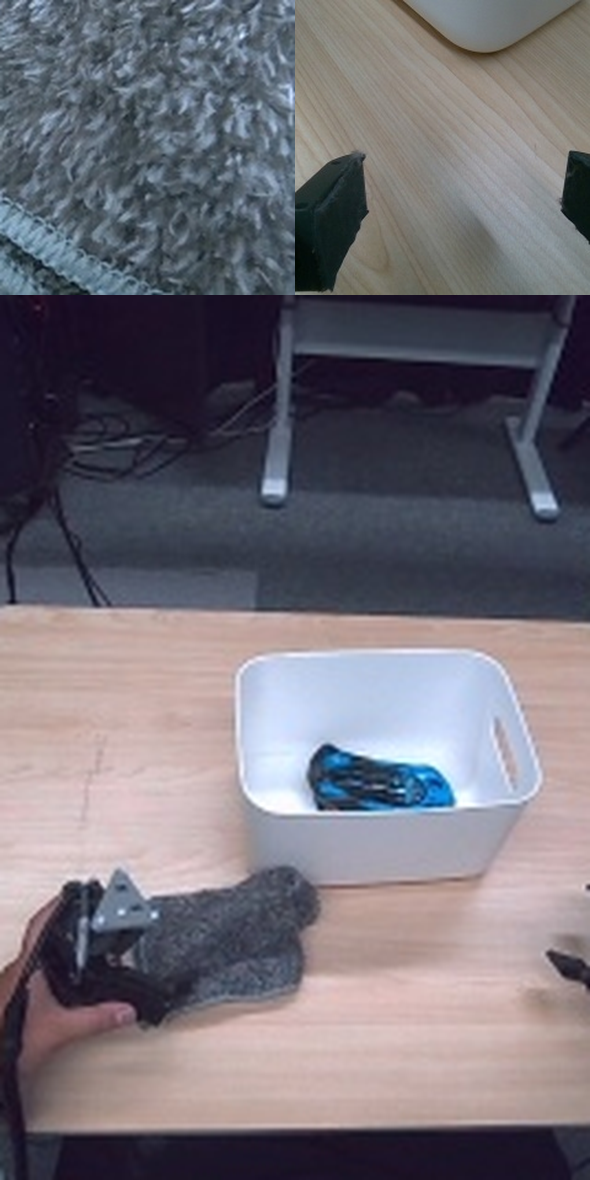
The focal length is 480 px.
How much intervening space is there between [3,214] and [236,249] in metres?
0.047

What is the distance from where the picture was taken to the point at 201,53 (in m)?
0.107

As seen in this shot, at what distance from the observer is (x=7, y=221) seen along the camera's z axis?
0.305 ft

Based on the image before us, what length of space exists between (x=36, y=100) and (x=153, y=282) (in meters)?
0.044

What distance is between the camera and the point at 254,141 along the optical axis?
0.338ft

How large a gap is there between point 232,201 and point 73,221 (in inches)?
1.24

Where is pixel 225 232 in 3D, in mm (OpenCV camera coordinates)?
(15, 17, 99)

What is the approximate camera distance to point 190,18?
4.26 inches

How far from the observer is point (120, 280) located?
3.60 inches

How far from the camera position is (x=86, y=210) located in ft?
0.314

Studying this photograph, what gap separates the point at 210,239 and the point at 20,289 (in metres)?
0.038

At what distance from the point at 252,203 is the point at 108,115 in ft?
0.109

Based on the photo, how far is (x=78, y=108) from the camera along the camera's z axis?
0.329ft

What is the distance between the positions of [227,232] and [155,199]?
1.5 cm

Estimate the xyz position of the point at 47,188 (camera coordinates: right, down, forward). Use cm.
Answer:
(-2.1, 0.8, 9.6)

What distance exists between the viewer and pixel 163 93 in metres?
0.102

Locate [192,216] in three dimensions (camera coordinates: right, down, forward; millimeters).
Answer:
(8, 14, 99)

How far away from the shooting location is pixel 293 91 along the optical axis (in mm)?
105
